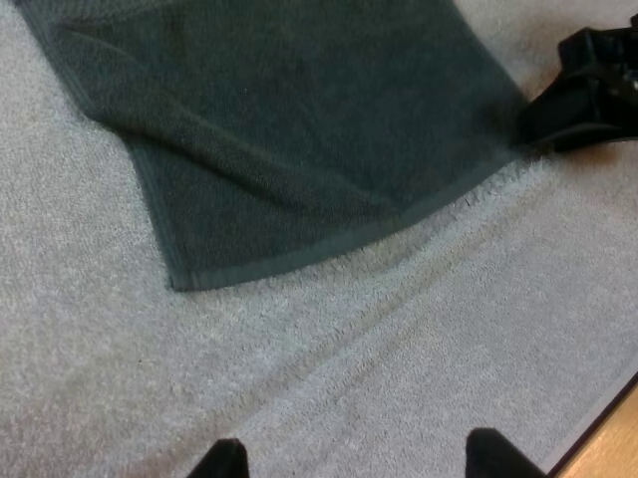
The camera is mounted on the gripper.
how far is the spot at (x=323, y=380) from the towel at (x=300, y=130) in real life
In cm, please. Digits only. 14
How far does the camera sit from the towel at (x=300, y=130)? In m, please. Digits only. 0.35
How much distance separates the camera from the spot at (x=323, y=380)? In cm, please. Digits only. 32
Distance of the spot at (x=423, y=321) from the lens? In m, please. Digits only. 0.35
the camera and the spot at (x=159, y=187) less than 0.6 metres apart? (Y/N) Y.
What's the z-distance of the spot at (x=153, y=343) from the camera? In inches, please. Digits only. 12
